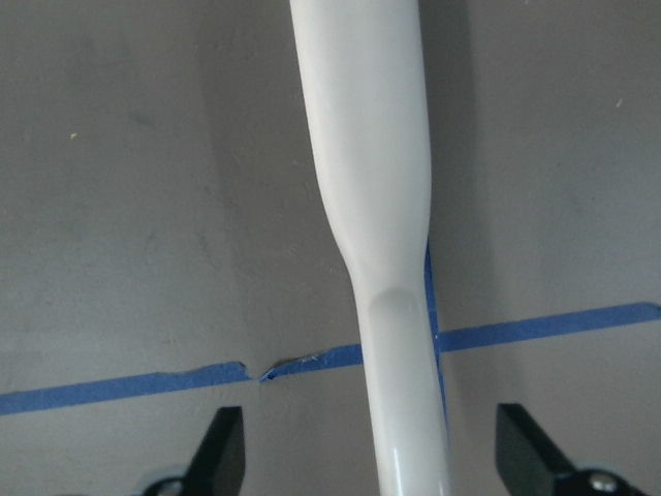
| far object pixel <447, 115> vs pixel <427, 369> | Pixel <447, 115>. |
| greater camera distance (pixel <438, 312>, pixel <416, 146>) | Pixel <438, 312>. |
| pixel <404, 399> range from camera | 0.155 metres. |
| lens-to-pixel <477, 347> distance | 0.218 metres. |
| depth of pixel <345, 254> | 0.163 metres. |
